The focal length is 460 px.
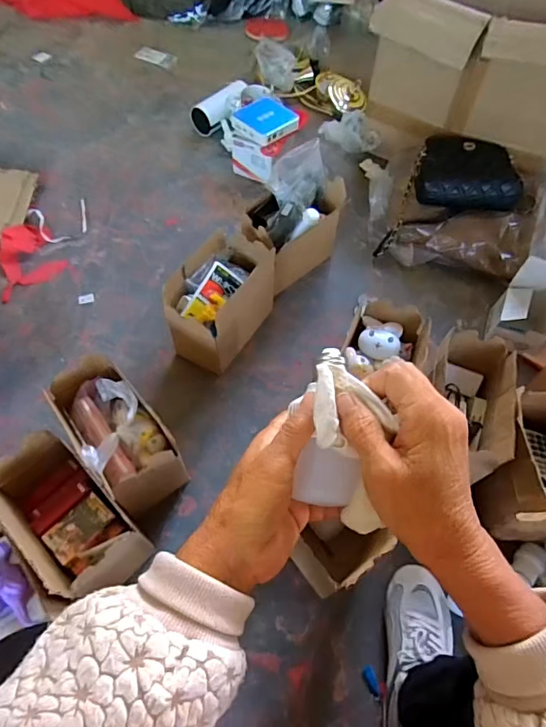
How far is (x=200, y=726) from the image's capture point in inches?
8.94

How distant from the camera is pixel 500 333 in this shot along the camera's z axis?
3.019ft

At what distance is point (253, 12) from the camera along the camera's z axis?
1623mm

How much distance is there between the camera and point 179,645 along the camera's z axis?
23.4cm

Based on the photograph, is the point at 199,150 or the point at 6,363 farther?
the point at 199,150

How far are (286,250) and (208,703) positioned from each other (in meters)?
0.800

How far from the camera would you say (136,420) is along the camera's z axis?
69.6 centimetres

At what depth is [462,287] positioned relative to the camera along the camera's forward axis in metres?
1.041

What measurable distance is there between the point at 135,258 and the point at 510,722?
3.332ft

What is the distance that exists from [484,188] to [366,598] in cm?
86.1

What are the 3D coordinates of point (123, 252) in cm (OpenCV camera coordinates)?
(-34.2, -25.3, 105.8)

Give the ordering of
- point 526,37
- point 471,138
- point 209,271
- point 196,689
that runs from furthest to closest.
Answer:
point 471,138 > point 526,37 > point 209,271 > point 196,689

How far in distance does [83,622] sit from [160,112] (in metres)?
1.431

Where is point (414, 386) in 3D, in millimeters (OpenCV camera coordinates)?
(81, 13, 265)

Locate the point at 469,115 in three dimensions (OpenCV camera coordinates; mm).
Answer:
(456, -576, 1072)

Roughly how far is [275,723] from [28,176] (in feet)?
4.163

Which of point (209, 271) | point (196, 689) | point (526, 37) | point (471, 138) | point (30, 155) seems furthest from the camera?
point (30, 155)

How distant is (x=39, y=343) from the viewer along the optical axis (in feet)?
3.029

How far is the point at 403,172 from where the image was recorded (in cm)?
120.1

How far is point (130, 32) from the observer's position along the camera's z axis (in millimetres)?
1643

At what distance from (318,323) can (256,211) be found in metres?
0.260

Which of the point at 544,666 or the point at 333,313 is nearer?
the point at 544,666

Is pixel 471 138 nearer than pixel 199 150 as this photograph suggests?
Yes
